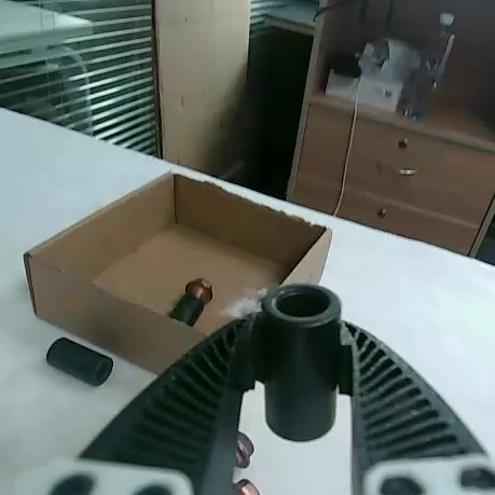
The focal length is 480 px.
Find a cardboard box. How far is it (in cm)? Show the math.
Location: (127, 279)
Endpoints: (64, 328), (272, 209)
Apparent size = √((272 - 64)² + (328 - 209)²) = 240 px
Physical size ≈ 18.0 cm
Depth = focal length × physical size / apparent size = 480 × 18.0 / 240 = 36.0 cm
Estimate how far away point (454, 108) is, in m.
1.809
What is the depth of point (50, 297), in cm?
30.7
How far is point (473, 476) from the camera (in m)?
0.077
